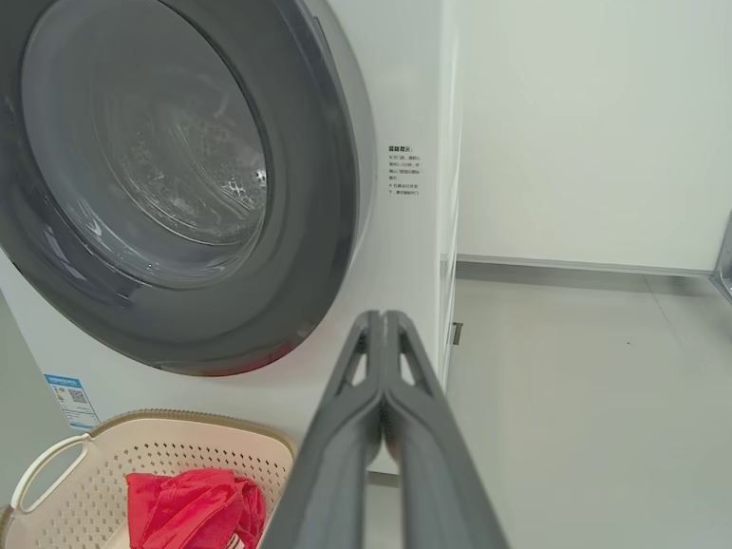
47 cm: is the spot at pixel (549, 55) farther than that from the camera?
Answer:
Yes.
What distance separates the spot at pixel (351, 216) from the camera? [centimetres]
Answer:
40.3 cm.
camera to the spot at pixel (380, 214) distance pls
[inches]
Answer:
17.0 in.
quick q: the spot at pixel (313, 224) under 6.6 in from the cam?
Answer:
No.
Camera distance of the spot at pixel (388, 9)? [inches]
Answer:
14.6 in.
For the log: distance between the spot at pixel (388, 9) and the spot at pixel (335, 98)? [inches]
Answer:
2.9 in.
